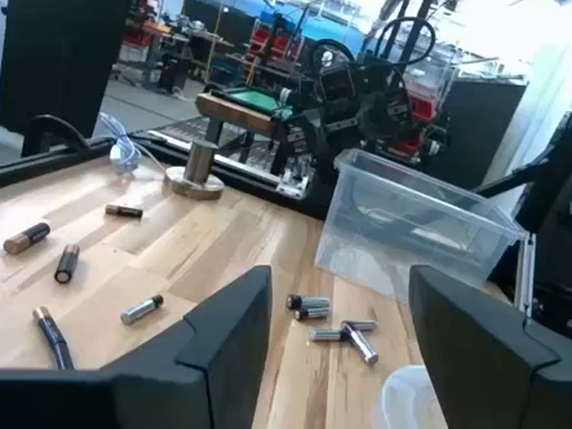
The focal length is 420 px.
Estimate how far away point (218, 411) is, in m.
0.062
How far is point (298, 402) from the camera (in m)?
0.337
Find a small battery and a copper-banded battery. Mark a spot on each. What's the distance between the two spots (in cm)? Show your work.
Small battery: pixel (115, 209), depth ≈ 52.4 cm
Copper-banded battery: pixel (26, 239), depth ≈ 39.3 cm
Gap across the image ≈ 3.8 cm
Depth gap = 52.4 − 39.3 = 13.1 cm
Distance = √(gap across the image² + depth gap²) = √(3.8² + 13.1²) = 13.6 cm
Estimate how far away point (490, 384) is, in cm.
7.0
